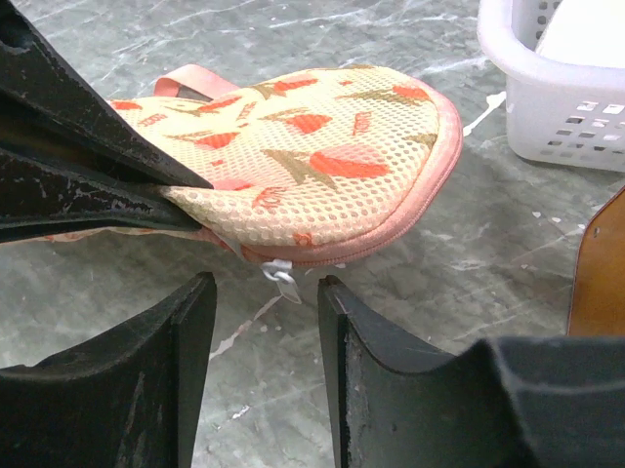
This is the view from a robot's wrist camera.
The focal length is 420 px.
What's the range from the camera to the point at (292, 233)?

Close to 0.120 m.

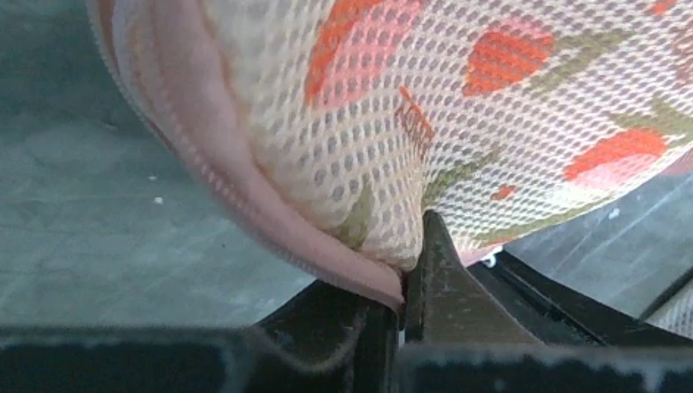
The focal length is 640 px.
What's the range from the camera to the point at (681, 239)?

Close to 0.360 m.

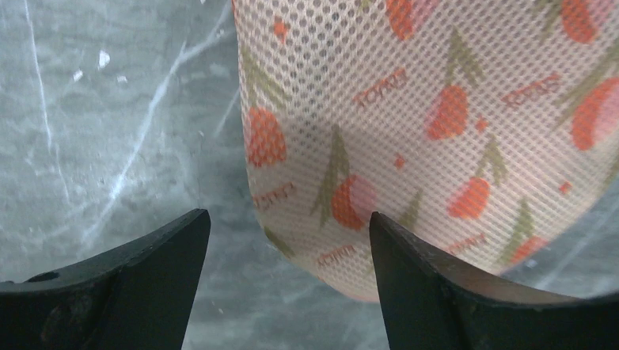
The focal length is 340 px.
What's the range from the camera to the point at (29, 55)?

Close to 0.136 m.

